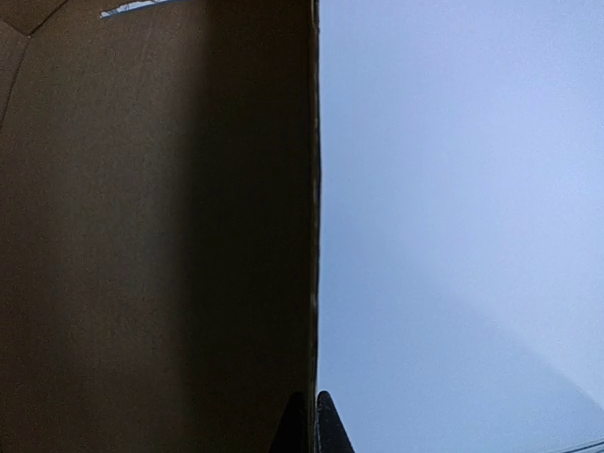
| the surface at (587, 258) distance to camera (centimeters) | 51.1 |
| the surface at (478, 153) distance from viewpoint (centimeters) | 55.6 |
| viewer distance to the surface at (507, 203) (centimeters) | 54.8 |
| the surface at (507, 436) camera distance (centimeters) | 55.3 |
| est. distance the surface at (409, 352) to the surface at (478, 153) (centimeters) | 39.3 |
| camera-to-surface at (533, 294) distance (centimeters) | 54.1 |
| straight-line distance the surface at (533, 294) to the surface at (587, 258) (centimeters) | 14.5 |
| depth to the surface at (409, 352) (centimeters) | 59.5 |
